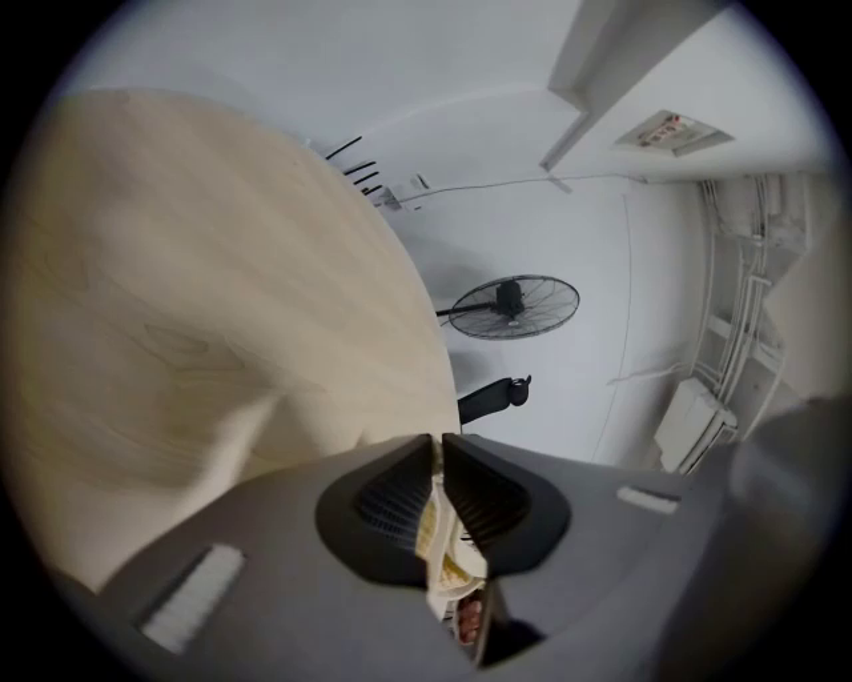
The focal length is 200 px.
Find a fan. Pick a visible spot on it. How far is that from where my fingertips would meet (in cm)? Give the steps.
Where the fingertips would meet: at (444, 430), depth ~ 11.0 cm
Fan: at (522, 307), depth ~ 111.5 cm
Ahead = object depth - fingertip depth = 111.5 - 11.0 = 100.5 cm
Right of the fingertips ~ 53.6 cm
Down from the fingertips ~ -23.9 cm
Total distance = sqrt(ahead**2 + right**2 + down**2) = sqrt(100.5**2 + 53.6**2 + (-23.9)**2) = 116.4 cm
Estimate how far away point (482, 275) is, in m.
1.40
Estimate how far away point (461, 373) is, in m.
1.80
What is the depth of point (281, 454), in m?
0.11
